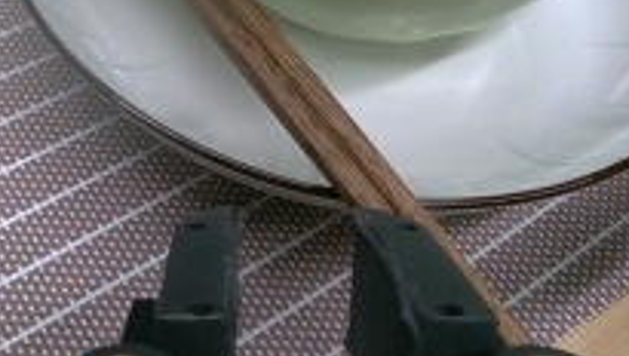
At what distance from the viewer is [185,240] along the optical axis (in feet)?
0.305

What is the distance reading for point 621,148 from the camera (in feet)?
0.479

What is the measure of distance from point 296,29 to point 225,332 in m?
0.112

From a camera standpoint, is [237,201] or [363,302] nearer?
[363,302]

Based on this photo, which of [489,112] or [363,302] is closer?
[363,302]

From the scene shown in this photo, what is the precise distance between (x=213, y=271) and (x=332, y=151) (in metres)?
0.031

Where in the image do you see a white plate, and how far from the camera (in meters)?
(535, 90), 0.178 meters

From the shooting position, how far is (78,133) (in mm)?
156

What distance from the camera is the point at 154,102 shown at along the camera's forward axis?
0.144m

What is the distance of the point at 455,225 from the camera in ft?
0.536

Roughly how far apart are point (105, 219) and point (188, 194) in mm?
20

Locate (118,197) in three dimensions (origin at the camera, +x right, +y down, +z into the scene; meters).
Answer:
(-0.045, 0.005, 0.150)

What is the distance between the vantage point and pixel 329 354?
140 millimetres

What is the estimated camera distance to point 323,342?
5.57 inches

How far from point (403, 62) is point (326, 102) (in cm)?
6.8

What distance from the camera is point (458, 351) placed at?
0.074 metres

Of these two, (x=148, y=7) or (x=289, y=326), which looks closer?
(x=289, y=326)

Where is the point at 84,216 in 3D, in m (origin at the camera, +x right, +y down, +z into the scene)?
(-0.052, 0.009, 0.146)
